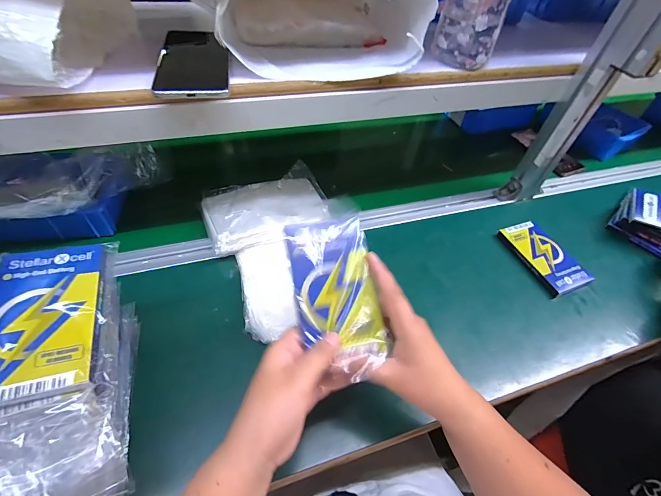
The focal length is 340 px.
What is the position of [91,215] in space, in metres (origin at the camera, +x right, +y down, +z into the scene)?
(-0.334, -0.045, 0.476)

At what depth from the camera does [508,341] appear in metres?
0.459

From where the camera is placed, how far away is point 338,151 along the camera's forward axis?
0.953m

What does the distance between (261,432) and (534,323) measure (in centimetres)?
41.7

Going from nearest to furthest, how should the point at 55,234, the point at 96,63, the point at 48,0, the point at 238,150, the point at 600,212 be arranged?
the point at 48,0 < the point at 96,63 < the point at 55,234 < the point at 600,212 < the point at 238,150

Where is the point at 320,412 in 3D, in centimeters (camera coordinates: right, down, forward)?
(-1.4, 22.8, 47.2)

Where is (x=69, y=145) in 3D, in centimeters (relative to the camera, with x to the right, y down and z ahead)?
(-28.0, -11.0, 36.6)

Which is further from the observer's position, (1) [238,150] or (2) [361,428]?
(1) [238,150]

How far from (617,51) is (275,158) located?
2.384 feet

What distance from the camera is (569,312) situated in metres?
0.500

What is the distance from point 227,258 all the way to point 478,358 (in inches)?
14.62

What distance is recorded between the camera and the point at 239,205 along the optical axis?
522 mm

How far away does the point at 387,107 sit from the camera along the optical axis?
450mm

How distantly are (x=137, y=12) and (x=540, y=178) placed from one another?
0.690 m

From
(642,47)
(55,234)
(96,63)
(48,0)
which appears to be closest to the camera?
(48,0)

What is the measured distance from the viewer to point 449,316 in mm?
482

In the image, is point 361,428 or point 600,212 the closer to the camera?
point 361,428

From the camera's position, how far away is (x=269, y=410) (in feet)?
0.834

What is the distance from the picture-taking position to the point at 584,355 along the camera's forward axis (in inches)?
18.01

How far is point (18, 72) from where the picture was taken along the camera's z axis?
29.5 centimetres

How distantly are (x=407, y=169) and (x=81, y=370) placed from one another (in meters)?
0.966

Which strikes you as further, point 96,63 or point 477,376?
point 477,376

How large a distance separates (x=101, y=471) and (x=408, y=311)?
0.285 metres
